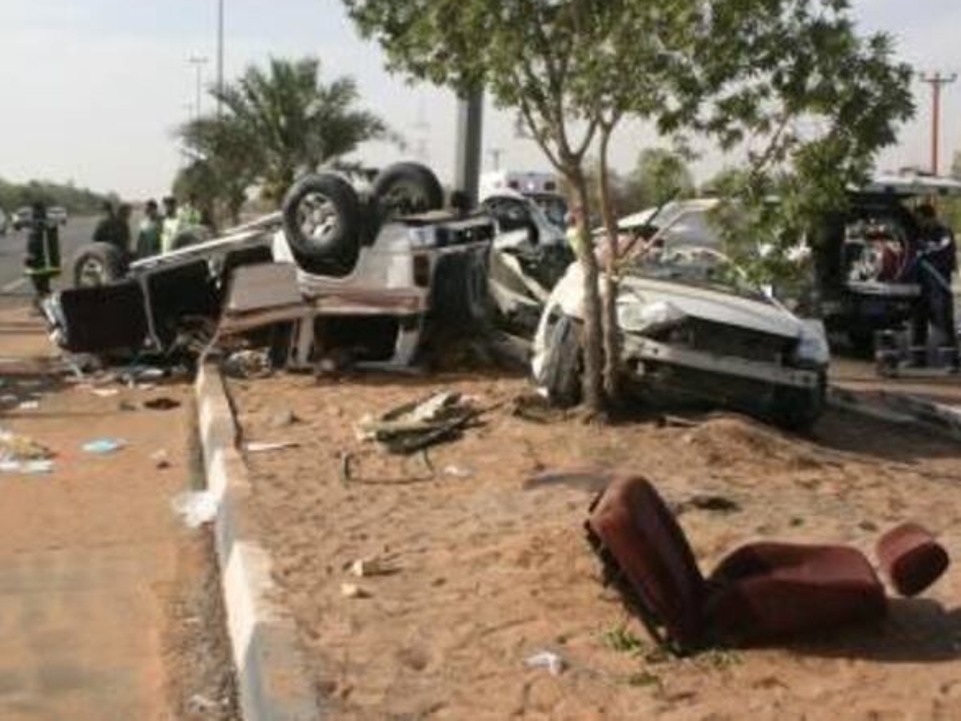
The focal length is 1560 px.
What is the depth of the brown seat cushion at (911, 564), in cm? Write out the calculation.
Endpoints: (888, 529), (931, 586)
Physical size ≈ 24.6 cm
Apparent size = √((931 - 888)² + (586 - 529)²) = 71 px
Distance = focal length × physical size / apparent size = 1560 × 24.6 / 71 = 540.5 cm
